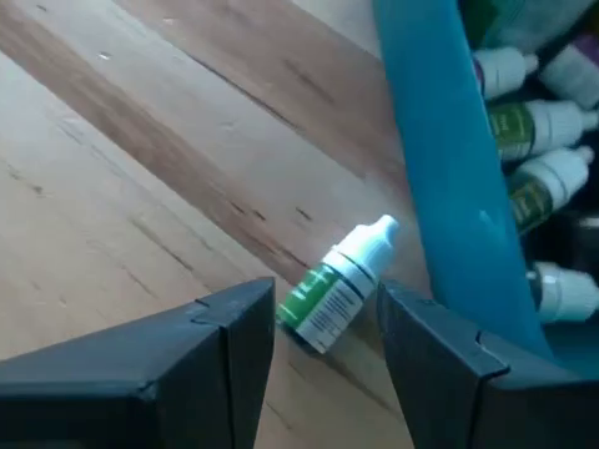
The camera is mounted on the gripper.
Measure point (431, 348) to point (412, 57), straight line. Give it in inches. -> 3.5
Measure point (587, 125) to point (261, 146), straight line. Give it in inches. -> 4.3
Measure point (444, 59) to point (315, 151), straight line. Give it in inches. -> 2.3
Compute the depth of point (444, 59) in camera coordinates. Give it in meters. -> 0.098
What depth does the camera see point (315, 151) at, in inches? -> 5.8
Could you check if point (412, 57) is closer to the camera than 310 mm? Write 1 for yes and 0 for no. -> 1
